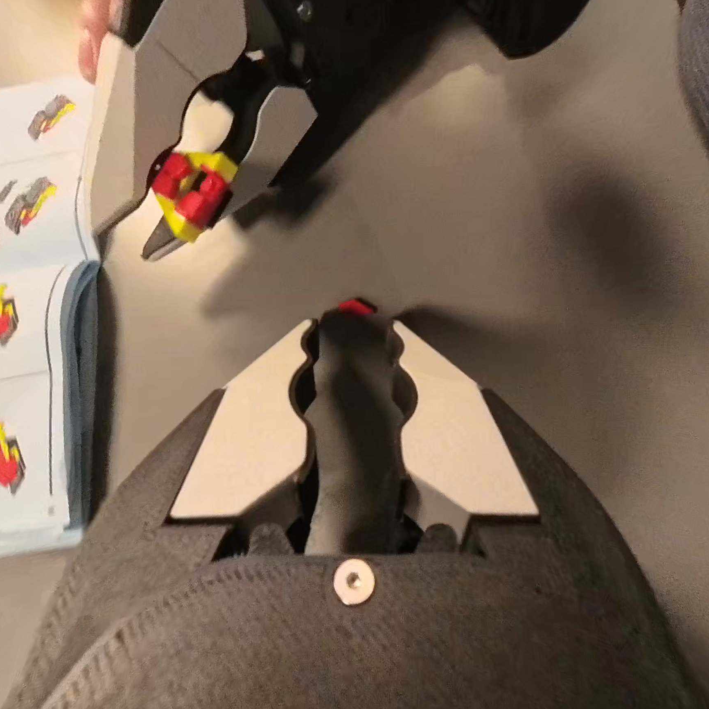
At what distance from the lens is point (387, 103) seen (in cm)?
18.7

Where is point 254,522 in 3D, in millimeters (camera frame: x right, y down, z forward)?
(-19, 32, 63)

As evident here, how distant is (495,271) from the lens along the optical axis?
0.159 meters

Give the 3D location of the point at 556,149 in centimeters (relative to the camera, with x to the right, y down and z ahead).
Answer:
(10.6, -10.7, 17.2)

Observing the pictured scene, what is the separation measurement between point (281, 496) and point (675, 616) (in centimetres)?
16.1

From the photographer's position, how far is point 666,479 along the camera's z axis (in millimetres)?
132

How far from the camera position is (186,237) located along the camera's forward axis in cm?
11.9

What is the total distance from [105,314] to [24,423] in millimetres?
59

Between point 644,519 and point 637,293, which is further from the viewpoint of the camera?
point 637,293

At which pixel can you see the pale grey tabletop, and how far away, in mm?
(496, 261), 160 mm

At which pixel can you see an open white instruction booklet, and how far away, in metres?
(11, 304), 0.154 metres

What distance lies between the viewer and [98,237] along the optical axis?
179 millimetres

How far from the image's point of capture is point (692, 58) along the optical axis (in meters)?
0.166

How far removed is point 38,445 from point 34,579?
58 millimetres

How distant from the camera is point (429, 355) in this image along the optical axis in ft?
0.357

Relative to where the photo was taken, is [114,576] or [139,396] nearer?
[114,576]

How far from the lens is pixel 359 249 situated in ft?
0.551

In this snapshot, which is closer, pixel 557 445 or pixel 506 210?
pixel 557 445

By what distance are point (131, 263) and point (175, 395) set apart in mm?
77

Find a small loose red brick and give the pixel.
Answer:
(354, 304)
